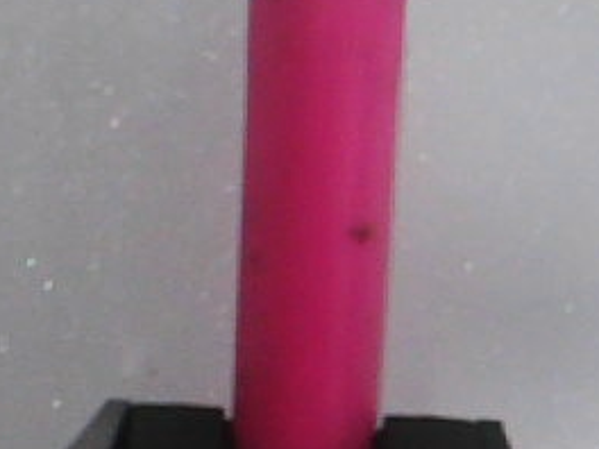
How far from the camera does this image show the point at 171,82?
0.120m

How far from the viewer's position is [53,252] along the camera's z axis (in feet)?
0.401

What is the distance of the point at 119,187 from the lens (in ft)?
0.397

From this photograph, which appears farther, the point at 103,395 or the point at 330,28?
the point at 103,395

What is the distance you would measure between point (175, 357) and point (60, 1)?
0.041 metres

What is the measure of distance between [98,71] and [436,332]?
47 mm

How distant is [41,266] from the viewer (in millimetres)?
122

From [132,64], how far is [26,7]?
0.012m

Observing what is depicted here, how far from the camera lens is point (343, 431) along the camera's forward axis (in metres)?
0.106

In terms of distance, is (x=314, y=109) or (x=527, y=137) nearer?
(x=314, y=109)

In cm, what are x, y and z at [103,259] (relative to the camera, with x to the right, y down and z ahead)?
(-2.2, 0.4, 12.2)

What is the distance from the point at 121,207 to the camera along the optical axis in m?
0.121

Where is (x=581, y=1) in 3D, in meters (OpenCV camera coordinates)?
(0.030, -0.024, 0.120)

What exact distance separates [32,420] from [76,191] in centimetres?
2.7

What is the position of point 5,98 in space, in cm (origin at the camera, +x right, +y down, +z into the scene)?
(-3.1, -1.3, 12.0)

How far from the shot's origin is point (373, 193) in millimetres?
103

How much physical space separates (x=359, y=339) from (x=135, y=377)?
3.2 cm

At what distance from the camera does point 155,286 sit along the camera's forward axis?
0.404 feet

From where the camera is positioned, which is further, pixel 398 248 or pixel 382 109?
pixel 398 248

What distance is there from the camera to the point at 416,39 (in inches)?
4.72
